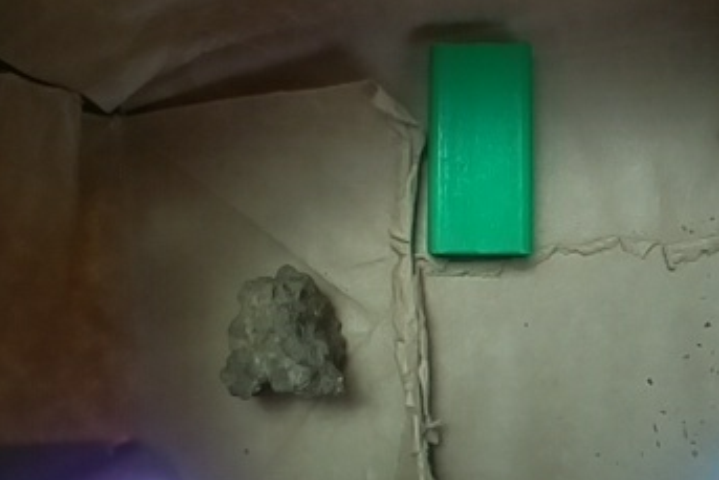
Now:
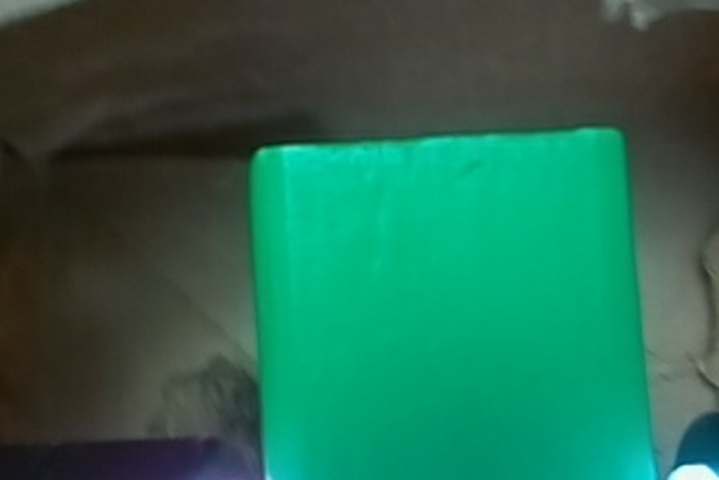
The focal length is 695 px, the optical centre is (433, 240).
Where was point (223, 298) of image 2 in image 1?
[284, 220]
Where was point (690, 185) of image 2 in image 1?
[709, 67]
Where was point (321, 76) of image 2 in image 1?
[350, 7]
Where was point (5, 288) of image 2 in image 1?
[93, 230]
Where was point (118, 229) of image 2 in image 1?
[186, 170]
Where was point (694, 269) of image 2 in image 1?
out of view
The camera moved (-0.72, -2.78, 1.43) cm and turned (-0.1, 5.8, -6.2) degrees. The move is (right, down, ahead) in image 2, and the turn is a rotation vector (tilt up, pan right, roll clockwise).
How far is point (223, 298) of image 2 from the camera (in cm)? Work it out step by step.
Same point in image 1: (284, 220)
Lens distortion: small
Without the rotation = (284, 220) rotated by (0.1, -5.8, 6.2) degrees = (212, 198)
Parallax in y = 198 - 298 = -100 px
Pixels from centre = 198 - 240 = -42 px
Depth = (focal length × move down - pixels from centre × move ahead) / parallax = (695 × (-2.78) - (-42) × 1.43) / (-100) = (-1932.1 - (-60.06)) / (-100) = -1872.04 / (-100) = 18.7 cm
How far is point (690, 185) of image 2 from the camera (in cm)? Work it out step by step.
Same point in image 1: (709, 67)
Lens distortion: small
Without the rotation = (709, 67) rotated by (0.1, -5.8, 6.2) degrees = (647, 98)
Parallax in y = 98 - 185 = -87 px
Pixels from centre = 98 - 240 = -142 px
Depth = (focal length × move down - pixels from centre × move ahead) / parallax = (695 × (-2.78) - (-142) × 1.43) / (-87) = (-1932.1 - (-203.06)) / (-87) = -1729.04 / (-87) = 19.9 cm
